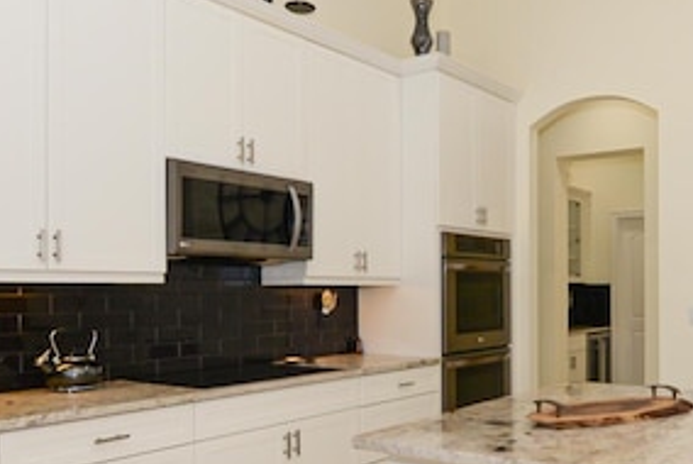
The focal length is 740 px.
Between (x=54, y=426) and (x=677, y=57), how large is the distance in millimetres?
3540

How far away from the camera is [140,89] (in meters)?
3.12

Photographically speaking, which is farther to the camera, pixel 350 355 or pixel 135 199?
pixel 350 355

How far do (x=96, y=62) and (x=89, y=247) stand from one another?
66 cm

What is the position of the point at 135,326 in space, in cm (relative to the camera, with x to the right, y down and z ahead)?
(-86, 42, 344)

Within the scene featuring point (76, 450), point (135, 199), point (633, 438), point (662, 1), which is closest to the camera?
point (633, 438)

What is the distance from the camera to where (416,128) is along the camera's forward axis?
4268mm

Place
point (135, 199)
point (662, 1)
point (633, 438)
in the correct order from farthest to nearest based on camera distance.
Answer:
1. point (662, 1)
2. point (135, 199)
3. point (633, 438)

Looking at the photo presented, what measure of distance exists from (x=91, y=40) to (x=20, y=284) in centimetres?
93

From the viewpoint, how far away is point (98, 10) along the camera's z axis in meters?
3.02

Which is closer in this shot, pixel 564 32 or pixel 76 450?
pixel 76 450

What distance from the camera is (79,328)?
3.27 m

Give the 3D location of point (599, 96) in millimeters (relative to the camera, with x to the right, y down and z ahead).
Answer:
(1539, -830, 4384)

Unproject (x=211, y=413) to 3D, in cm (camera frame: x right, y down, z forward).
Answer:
(-49, 70, 297)

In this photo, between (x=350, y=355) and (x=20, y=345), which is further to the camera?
(x=350, y=355)

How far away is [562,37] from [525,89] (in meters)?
0.39

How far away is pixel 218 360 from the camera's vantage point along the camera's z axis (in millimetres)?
3742

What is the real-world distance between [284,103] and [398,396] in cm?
152

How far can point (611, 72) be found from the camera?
433 centimetres

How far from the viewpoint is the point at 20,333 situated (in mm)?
3096

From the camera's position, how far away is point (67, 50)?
9.57 ft

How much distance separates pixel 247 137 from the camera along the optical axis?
349 centimetres

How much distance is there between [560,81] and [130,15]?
8.41 ft
